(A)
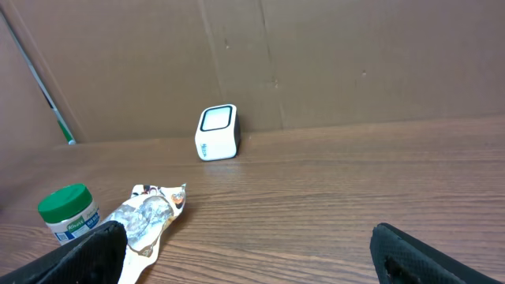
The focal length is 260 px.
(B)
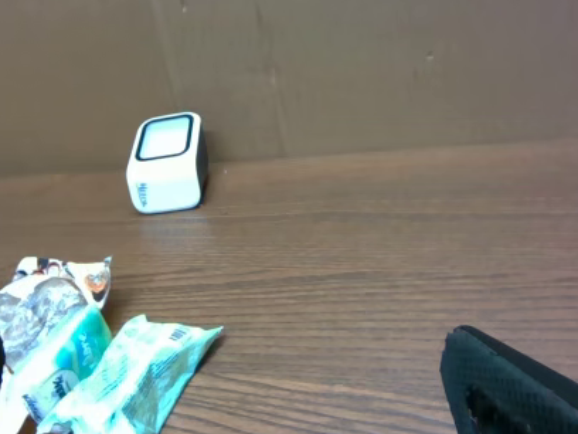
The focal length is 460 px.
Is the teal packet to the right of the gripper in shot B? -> nope
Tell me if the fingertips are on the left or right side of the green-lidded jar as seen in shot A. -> right
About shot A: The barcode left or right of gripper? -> left
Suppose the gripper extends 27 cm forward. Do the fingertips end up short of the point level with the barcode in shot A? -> nope
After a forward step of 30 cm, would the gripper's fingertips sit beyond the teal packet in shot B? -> yep
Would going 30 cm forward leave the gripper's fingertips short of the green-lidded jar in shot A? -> nope
